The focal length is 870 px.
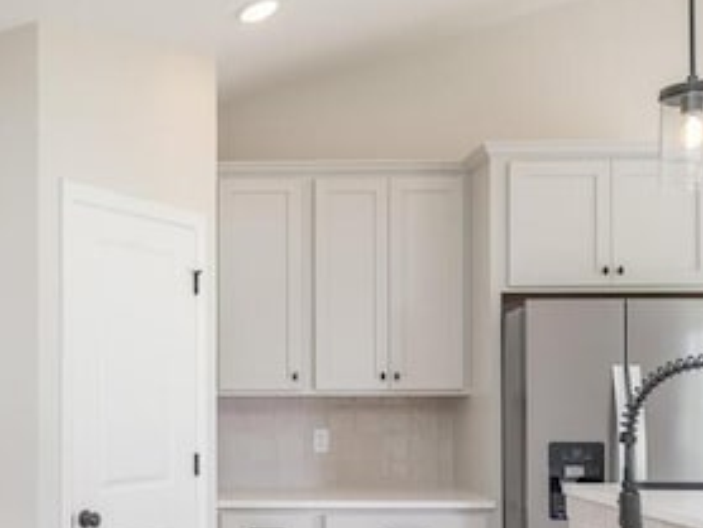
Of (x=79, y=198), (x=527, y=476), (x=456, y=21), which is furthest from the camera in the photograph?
(x=456, y=21)

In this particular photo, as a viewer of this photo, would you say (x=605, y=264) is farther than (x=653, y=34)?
No

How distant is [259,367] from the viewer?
4.06 m

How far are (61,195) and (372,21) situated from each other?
71.7 inches

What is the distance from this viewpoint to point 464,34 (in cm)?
485

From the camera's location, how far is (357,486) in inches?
170

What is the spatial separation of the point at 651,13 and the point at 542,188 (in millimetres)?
1476

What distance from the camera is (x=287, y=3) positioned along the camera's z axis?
3484 millimetres

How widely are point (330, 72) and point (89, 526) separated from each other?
2.77 meters

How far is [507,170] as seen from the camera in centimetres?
409

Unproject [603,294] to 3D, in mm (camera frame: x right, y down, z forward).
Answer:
(1068, 156, 4126)

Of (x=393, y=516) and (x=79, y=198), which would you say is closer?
(x=79, y=198)

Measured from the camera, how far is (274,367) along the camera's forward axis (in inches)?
160

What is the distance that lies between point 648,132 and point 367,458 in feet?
7.19

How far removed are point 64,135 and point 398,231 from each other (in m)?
1.81

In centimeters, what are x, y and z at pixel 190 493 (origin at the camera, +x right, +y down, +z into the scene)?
(-61, 89, 323)

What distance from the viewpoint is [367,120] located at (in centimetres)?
470

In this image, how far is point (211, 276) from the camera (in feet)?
11.4

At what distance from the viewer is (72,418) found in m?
2.75

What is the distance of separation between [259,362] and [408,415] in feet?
2.87

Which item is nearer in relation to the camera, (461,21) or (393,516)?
(393,516)

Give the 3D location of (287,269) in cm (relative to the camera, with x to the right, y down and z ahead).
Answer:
(-31, 3, 414)

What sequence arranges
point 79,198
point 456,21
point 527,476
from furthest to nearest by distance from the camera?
point 456,21, point 527,476, point 79,198
